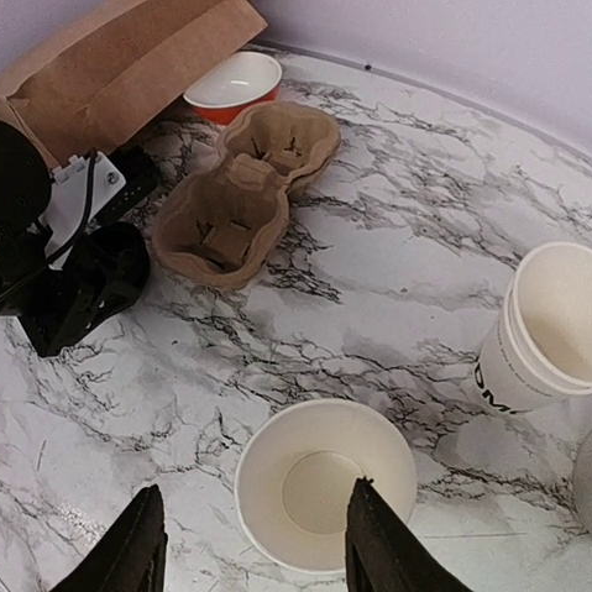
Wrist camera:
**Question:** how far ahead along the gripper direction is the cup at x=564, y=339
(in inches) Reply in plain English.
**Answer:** For the fingertips to be even with the cup at x=564, y=339, the arm must advance 5.3 in.

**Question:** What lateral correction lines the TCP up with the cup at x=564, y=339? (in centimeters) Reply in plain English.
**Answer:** To be in line with the cup at x=564, y=339, the fingertips should slide 21.5 cm to the right.

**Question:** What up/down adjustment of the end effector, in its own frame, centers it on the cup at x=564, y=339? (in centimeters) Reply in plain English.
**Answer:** The TCP, moving up or down in the end effector's frame to center on the cup at x=564, y=339, needs to go 4.5 cm down.

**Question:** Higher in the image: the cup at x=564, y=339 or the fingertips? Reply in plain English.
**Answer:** In the image, the cup at x=564, y=339 appears higher than the fingertips.

